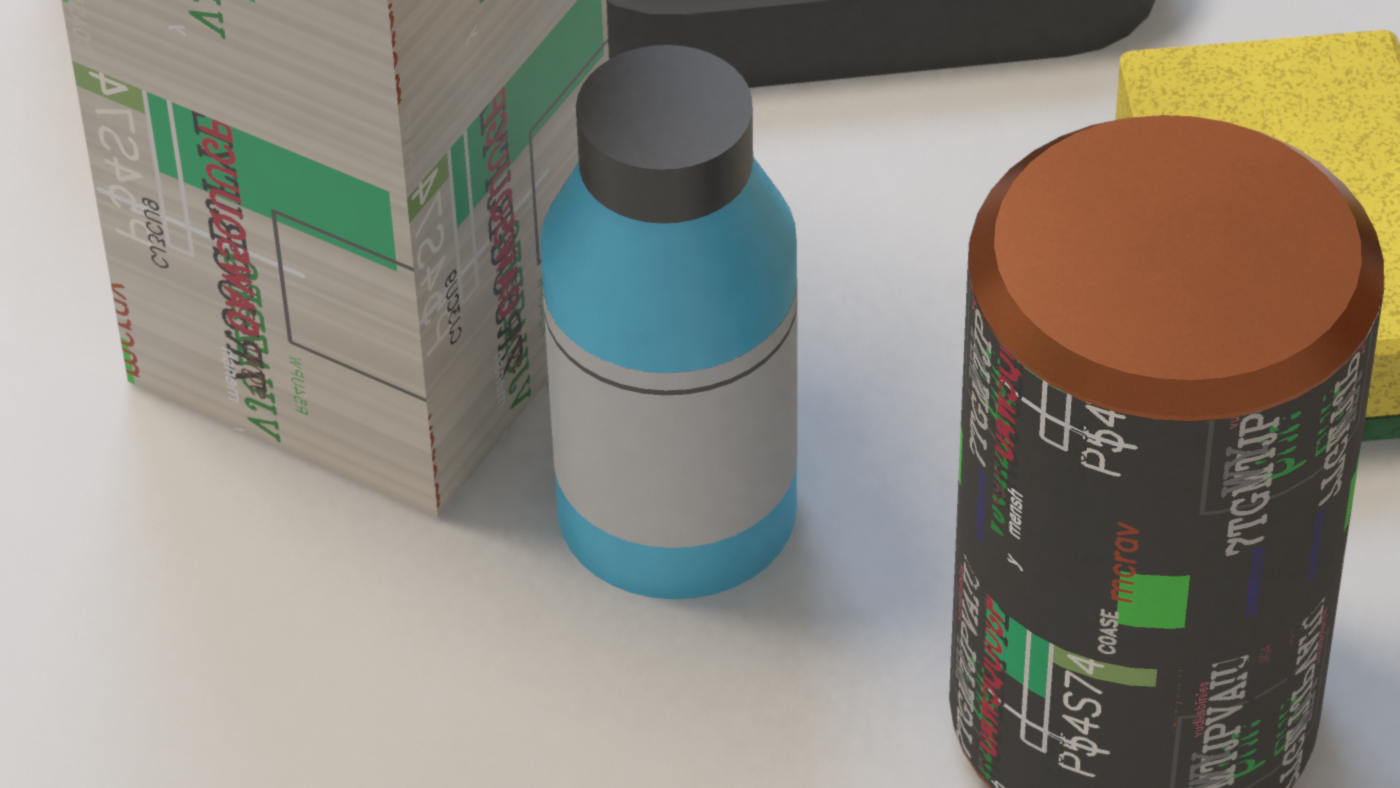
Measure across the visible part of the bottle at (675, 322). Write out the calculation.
Real span ~ 4.4 cm
Edge pixels: (545, 322), (796, 322)
Apparent span = 796 - 545 = 251 px
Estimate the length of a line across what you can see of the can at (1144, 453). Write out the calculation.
Real span ~ 6.5 cm
Edge pixels: (960, 446), (1358, 463)
Apparent span = sqrt((1358 - 960)**2 + (463 - 446)**2) = 398 px
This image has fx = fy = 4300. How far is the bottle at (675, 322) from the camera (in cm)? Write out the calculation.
Depth = focal length * real span / apparent span = 4300 * 4.4 / 251 = 75.4 cm
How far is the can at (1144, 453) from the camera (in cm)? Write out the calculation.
Depth = focal length * real span / apparent span = 4300 * 6.5 / 398 = 70.2 cm
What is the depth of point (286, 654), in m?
0.784
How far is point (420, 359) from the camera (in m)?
0.772
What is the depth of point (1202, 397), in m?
0.662
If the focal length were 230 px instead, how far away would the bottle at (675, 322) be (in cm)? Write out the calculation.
Depth = focal length * real span / apparent span = 230 * 4.4 / 251 = 4.0 cm
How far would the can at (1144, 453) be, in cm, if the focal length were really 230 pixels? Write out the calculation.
Depth = focal length * real span / apparent span = 230 * 6.5 / 398 = 3.8 cm
